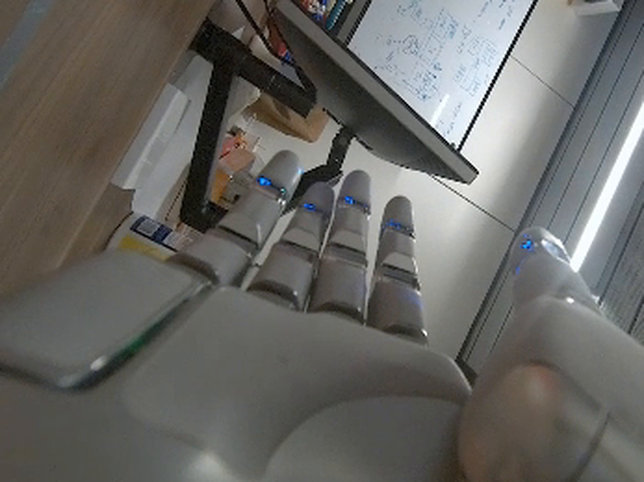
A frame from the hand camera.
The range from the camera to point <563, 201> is 6.9 feet.
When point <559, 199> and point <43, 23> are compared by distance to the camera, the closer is point <43, 23>.
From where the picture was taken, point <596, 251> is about 5.4 feet away.
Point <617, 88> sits 6.7 feet from the camera.
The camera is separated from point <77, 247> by 2.1 feet.
